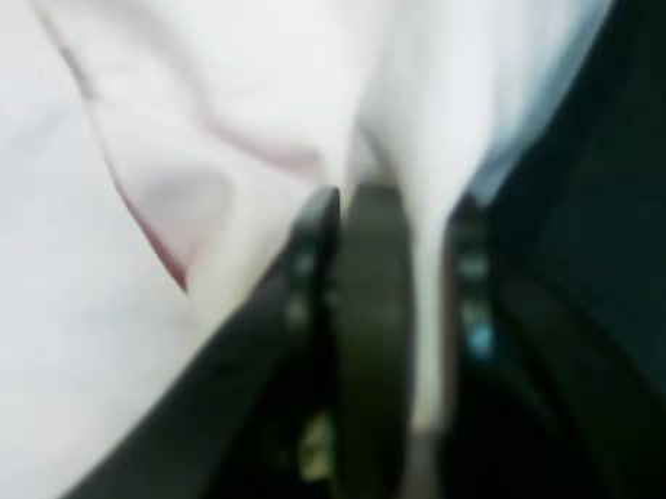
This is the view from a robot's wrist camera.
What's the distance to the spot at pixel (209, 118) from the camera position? 13.9 cm
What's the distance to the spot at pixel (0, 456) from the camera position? 14.6 cm
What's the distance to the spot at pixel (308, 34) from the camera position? 13.8 cm
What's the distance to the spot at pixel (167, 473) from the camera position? 7.1 cm
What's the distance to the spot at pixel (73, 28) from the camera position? 14.6 cm
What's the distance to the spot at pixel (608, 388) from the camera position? 7.6 cm
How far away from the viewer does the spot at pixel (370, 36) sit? 13.3 cm
